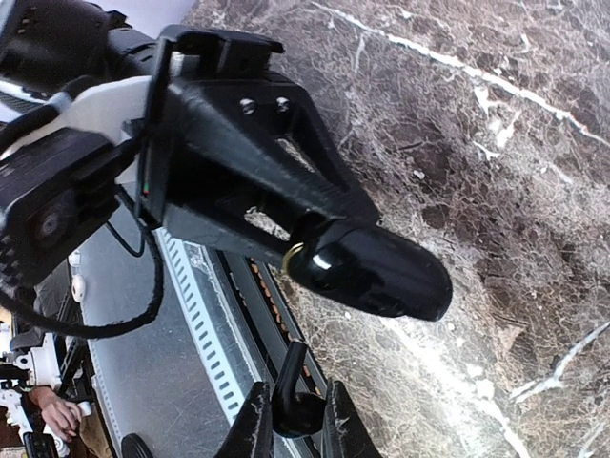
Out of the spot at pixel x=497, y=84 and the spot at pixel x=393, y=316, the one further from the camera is the spot at pixel x=497, y=84.
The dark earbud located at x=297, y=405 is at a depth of eight centimetres.
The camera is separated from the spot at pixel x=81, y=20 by eleven centimetres.
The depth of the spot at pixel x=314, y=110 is fourteen centimetres.
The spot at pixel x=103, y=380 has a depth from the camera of forty-eight centimetres.
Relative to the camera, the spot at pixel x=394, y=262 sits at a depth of nine centimetres.
